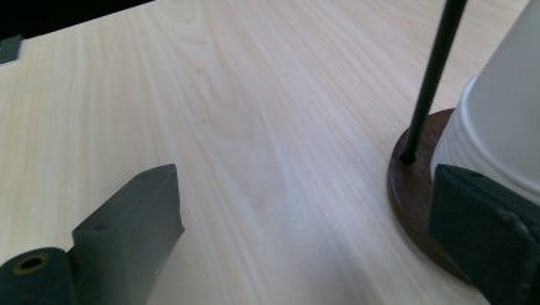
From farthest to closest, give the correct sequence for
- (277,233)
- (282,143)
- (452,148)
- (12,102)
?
1. (12,102)
2. (282,143)
3. (277,233)
4. (452,148)

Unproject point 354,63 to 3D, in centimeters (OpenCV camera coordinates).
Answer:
(6.5, -6.8, 24.2)

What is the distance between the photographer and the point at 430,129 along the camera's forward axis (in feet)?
0.589

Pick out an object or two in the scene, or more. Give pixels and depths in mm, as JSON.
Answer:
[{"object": "thin black rod", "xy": [433, 67], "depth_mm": 125}]

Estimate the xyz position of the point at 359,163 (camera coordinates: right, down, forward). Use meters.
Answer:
(0.053, 0.007, 0.186)

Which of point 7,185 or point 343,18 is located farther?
point 343,18

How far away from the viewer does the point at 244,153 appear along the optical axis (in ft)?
0.659

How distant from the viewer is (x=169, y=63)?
27.1cm

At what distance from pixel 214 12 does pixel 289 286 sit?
26.8 cm

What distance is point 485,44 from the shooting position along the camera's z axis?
23.6 cm

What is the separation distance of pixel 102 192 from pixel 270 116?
0.118 m

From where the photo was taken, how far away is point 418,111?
5.64 inches

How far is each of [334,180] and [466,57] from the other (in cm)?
14.7

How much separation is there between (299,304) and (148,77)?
210 millimetres

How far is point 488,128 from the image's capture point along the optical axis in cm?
11.3

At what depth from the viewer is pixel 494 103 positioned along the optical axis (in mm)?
109

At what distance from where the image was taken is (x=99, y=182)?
200mm
